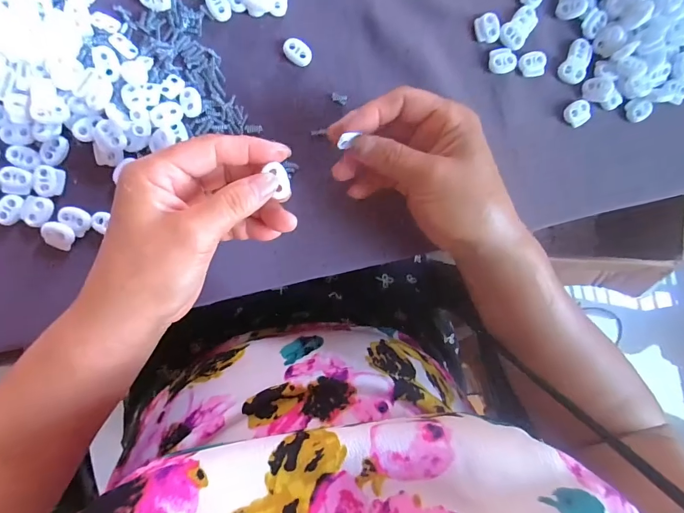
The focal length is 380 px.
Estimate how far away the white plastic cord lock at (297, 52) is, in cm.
29.1
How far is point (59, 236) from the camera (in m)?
0.268
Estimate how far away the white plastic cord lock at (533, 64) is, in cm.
31.3
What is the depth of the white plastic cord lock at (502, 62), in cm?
30.7
